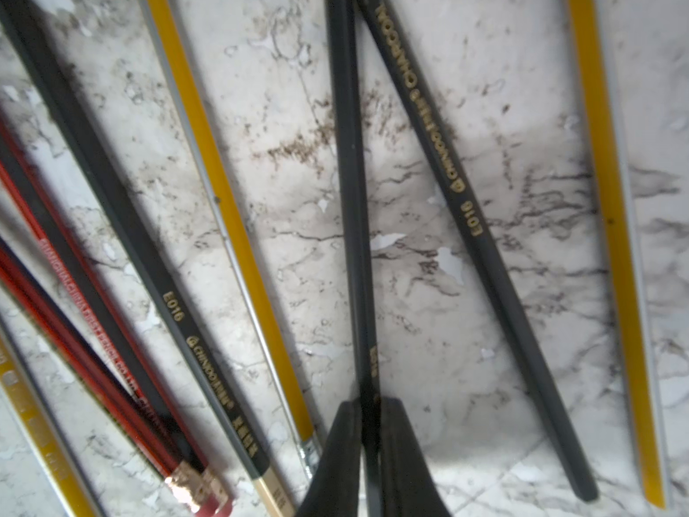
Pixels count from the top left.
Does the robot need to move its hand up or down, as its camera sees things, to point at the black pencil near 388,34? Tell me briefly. The gripper should go up.
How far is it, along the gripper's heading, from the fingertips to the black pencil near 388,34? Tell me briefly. It's 2.7 centimetres.
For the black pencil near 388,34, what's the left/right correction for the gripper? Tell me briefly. 0.6 centimetres to the right to line up with the black pencil near 388,34.
